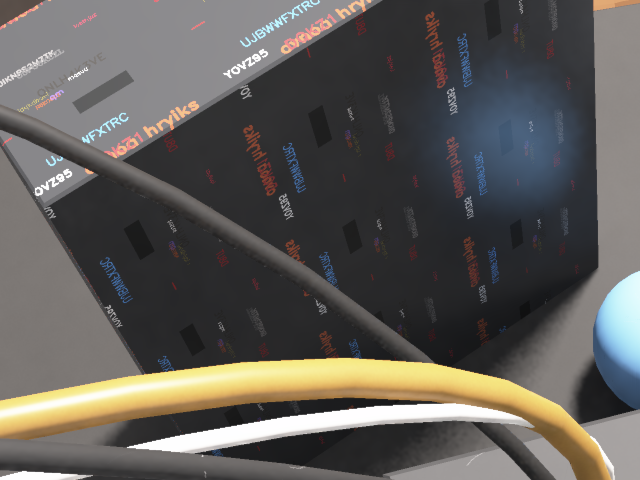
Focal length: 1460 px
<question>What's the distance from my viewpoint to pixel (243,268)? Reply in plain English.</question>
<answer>As far as I can tell, pixel (243,268) is 16.0 inches from the camera.</answer>
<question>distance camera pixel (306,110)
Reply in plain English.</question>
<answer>Pixel (306,110) is at a depth of 14.6 inches.</answer>
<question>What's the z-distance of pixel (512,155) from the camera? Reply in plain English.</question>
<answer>As far as I can tell, pixel (512,155) is 17.5 inches from the camera.</answer>
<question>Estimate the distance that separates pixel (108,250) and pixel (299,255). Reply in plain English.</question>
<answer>The distance from pixel (108,250) to pixel (299,255) is 2.7 inches.</answer>
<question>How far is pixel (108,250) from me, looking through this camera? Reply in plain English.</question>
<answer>The depth of pixel (108,250) is 14.4 inches.</answer>
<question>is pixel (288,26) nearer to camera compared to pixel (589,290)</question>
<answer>Yes.</answer>
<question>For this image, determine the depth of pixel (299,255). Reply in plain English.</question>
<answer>Measured from the camera, pixel (299,255) is 16.4 inches away.</answer>
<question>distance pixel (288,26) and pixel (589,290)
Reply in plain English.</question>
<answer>The 3D distance between pixel (288,26) and pixel (589,290) comes to 8.5 inches.</answer>
